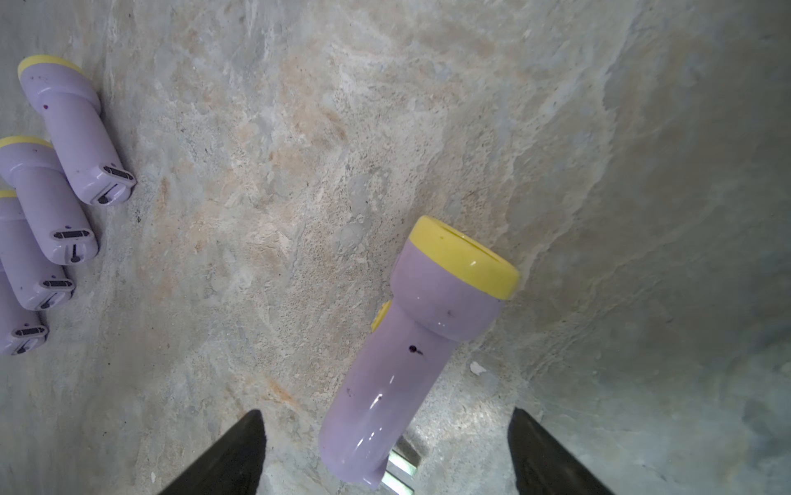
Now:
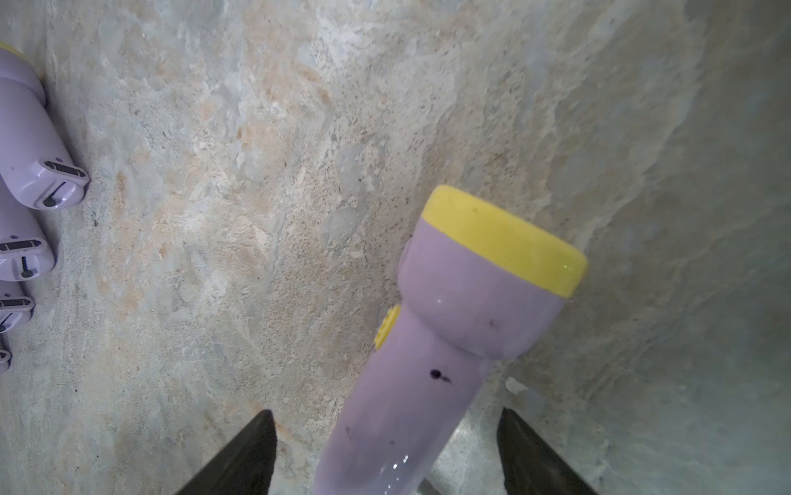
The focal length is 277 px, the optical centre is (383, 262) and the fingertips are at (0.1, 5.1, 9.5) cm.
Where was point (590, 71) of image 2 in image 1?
[539, 138]
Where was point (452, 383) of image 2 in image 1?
[424, 355]
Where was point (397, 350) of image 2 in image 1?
[386, 332]
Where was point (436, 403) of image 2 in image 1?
[412, 370]
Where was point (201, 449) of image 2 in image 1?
[220, 416]
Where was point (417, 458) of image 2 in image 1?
[397, 415]
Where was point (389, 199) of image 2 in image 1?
[388, 219]
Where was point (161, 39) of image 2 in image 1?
[209, 73]
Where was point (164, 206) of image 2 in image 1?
[202, 210]
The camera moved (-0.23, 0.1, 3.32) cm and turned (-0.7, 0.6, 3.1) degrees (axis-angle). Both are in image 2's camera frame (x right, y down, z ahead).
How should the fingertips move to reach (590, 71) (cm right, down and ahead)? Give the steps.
In image 1: (539, 138)
Lens distortion: small
With the camera's turn undone = (539, 138) rotated by (0.7, -0.6, -3.1) degrees = (529, 126)
Disparity in x = 529 − 590 = -61 px
Pixels from centre = 529 − 383 = 146 px
Depth = (focal length × move right − pixels from centre × move ahead) ÷ disparity = (277 × (-0.23) − 146 × 3.32) ÷ (-61) = (-63.71 − 484.72) ÷ (-61) = -548.43 ÷ (-61) = 9.0 cm
Right of the camera ≈ 6.8 cm
Down from the camera ≈ -5.8 cm
Offset = (right, down, depth) − fingertips = (6.8, -5.8, 9.0) − (0.1, 5.1, 9.5) = (6.7, -10.9, -0.5) cm
Between the fingers? no
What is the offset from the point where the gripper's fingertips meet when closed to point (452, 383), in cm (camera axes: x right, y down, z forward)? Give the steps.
In image 1: (424, 355)
Lens distortion: small
With the camera's turn undone = (424, 355) rotated by (0.7, -0.6, -3.1) degrees = (426, 349)
Disparity in y = 349 − 383 = -34 px
Pixels from centre = 349 − 262 = 87 px
Depth = (focal length × move down − pixels from centre × move ahead) ÷ disparity = (277 × 0.1 − 87 × 3.32) ÷ (-34) = (27.7 − 288.84) ÷ (-34) = -261.14 ÷ (-34) = 7.7 cm
Right of the camera ≈ 1.9 cm
Down from the camera ≈ 3.1 cm
Offset = (right, down, depth) − fingertips = (1.9, 3.1, 7.7) − (0.1, 5.1, 9.5) = (1.8, -2.0, -1.8) cm
Between the fingers? no
